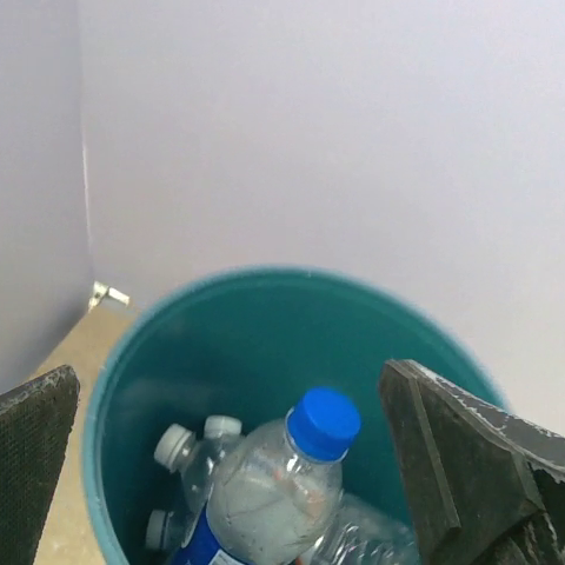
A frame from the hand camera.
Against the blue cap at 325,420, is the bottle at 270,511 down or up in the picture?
down

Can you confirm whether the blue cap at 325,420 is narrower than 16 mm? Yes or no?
no

